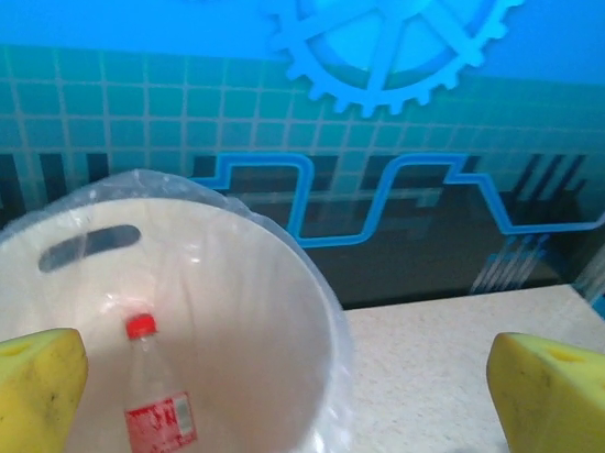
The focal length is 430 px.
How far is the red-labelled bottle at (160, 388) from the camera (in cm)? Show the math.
Physical size ≈ 5.3 cm
Endpoints: (128, 394), (182, 385)
Size in the image = √((182 − 128)² + (394 − 385)²) = 55 px
Distance = focal length × physical size ÷ size in the image = 430 × 5.3 ÷ 55 = 41.4 cm
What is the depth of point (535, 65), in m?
0.51
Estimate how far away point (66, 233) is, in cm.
35.4
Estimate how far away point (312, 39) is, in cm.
42.3
